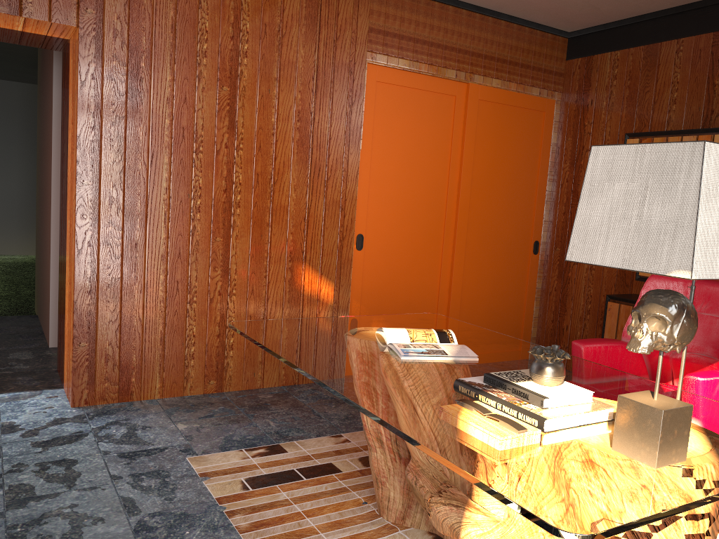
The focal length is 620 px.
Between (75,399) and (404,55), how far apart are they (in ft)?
9.37

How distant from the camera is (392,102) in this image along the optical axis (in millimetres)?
4121

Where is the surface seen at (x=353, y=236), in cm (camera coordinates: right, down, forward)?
(-4, -22, 404)

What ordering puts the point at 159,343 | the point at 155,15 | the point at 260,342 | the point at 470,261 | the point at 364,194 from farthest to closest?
the point at 470,261, the point at 364,194, the point at 159,343, the point at 155,15, the point at 260,342

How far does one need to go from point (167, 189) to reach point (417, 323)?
1.56 metres

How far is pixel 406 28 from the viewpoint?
13.3 ft

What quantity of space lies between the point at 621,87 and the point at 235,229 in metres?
2.87

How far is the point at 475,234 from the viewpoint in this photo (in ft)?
15.1

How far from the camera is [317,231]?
12.8ft

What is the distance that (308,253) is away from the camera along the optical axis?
3894mm

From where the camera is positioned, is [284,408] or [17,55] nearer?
[284,408]

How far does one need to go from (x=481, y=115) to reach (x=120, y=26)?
2.47 m

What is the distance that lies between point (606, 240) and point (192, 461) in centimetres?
209

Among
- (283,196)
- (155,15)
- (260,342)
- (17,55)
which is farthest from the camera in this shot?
(17,55)

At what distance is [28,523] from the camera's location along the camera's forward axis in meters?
2.17

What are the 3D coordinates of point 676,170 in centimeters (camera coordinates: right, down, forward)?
(65, -20, 127)

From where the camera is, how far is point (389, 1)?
395cm

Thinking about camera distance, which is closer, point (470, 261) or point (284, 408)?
point (284, 408)

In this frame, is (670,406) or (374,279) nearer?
(670,406)

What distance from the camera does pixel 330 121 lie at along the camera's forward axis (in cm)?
385

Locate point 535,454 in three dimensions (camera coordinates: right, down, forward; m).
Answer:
(0.42, 0.44, 1.47)

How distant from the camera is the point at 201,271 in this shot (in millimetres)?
3562

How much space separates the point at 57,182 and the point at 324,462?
9.36 feet
